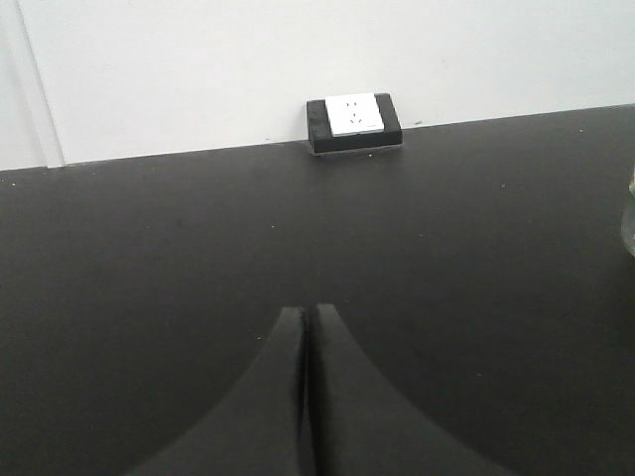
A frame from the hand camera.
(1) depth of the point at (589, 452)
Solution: 27.0 cm
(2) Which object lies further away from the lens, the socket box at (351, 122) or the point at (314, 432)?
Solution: The socket box at (351, 122)
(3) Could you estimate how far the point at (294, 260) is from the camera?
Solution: 48.7 cm
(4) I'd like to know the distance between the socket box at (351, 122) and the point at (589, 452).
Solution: 61.0 cm
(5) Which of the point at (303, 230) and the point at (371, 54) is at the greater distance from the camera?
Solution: The point at (371, 54)
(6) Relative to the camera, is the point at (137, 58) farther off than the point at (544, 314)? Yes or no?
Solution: Yes
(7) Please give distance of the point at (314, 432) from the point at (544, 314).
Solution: 33.0 cm
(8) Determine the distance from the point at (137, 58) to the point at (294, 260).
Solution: 50.3 cm
